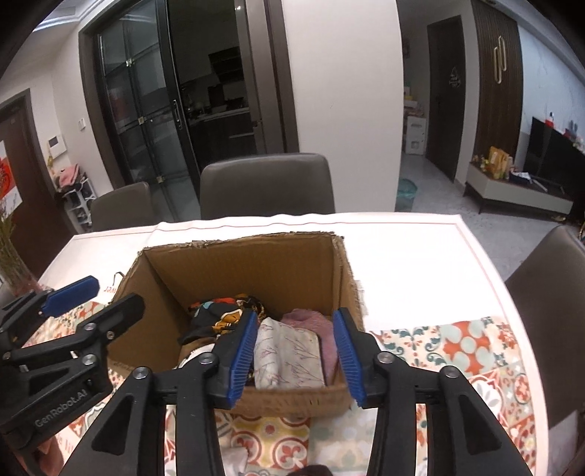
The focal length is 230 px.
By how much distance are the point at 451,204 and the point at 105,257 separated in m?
2.517

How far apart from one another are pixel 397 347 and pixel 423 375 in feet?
0.766

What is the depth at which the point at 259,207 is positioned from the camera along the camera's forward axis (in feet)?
1.967

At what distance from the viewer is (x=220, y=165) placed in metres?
0.597

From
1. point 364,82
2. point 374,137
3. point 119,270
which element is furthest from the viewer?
point 374,137

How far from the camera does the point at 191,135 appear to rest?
4.518ft

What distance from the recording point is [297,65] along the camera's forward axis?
94.1 cm

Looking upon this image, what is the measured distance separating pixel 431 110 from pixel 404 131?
550mm

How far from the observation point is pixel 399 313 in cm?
30.0

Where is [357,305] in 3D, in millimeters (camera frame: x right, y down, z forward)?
(45, 47, 151)

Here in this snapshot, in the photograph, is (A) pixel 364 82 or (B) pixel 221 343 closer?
(B) pixel 221 343

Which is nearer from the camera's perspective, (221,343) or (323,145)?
(221,343)

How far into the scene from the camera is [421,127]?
2.679 meters

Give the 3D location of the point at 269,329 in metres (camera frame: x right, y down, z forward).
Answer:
(-0.023, 0.093, 0.220)

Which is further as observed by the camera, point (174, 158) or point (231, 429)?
point (174, 158)

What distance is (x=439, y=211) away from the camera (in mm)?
1763

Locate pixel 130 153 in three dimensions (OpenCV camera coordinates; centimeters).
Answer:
(-129.7, -70.7, 142.9)

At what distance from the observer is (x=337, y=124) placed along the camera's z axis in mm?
1126

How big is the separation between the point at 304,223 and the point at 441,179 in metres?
2.569

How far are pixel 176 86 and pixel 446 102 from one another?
2.881 m

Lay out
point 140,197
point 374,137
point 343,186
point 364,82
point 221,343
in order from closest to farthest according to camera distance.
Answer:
point 221,343 < point 140,197 < point 364,82 < point 374,137 < point 343,186

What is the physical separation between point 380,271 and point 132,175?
2.003m

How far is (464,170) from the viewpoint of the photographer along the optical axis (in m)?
1.901
